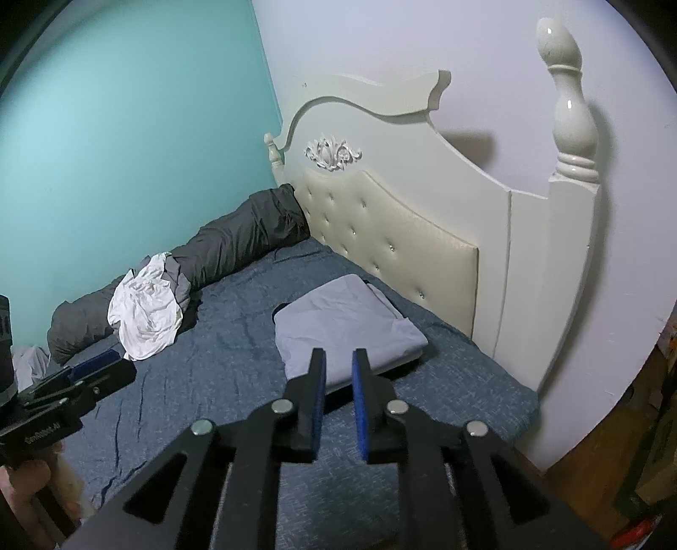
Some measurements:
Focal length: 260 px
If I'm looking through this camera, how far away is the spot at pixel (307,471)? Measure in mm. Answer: approximately 361 millimeters
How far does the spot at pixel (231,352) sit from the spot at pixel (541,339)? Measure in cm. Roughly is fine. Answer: approximately 76 centimeters
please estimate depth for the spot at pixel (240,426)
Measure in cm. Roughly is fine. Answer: approximately 7 centimeters
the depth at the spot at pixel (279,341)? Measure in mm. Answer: approximately 596 millimeters
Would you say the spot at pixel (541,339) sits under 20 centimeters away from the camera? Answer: no
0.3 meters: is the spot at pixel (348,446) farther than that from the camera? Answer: yes
